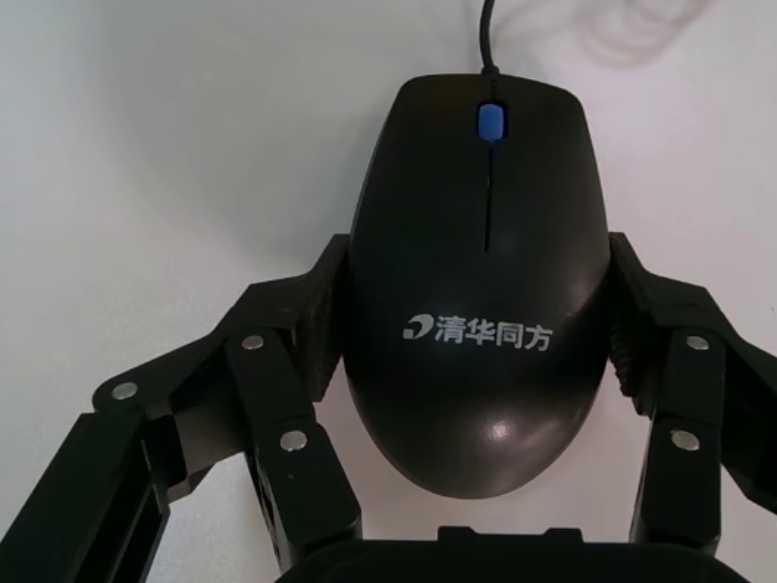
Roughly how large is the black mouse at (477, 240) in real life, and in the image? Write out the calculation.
Physical size ≈ 9.4 cm
Edges: (477, 75), (477, 497)
Size in pixels = 497 − 75 = 422 px
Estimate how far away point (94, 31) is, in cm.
18.7
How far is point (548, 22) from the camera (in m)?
0.195
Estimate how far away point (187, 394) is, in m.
0.102
